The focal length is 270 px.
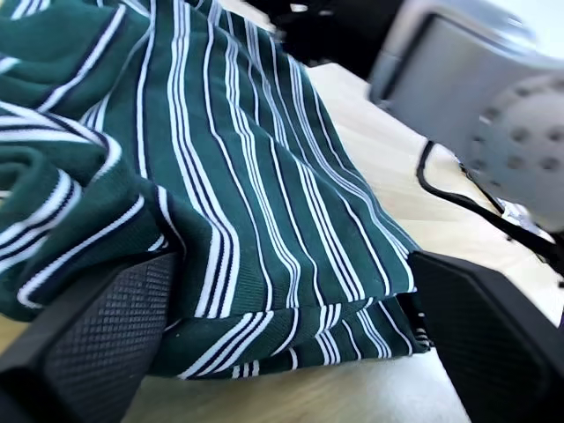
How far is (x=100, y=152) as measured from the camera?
0.068 metres

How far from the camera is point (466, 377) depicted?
6.5 centimetres

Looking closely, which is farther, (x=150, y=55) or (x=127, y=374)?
(x=150, y=55)

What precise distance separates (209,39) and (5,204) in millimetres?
215

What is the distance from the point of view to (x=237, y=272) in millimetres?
95

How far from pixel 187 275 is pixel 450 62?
0.176m

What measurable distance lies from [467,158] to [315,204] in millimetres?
95

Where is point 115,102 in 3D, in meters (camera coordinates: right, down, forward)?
(-0.093, -0.068, 0.144)

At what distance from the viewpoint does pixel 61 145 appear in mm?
65

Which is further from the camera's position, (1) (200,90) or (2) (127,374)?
(1) (200,90)

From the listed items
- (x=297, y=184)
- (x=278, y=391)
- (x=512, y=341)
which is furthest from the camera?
(x=297, y=184)

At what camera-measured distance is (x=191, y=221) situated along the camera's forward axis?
0.084 meters

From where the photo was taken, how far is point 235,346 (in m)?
0.097

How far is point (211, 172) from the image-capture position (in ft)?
0.493

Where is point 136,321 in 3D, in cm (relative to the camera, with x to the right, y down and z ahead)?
(-3.7, 2.3, 6.6)

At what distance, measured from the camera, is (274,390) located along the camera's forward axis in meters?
0.136

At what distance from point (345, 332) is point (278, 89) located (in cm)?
23.9

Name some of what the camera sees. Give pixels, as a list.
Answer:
- bunched hem [248,176]
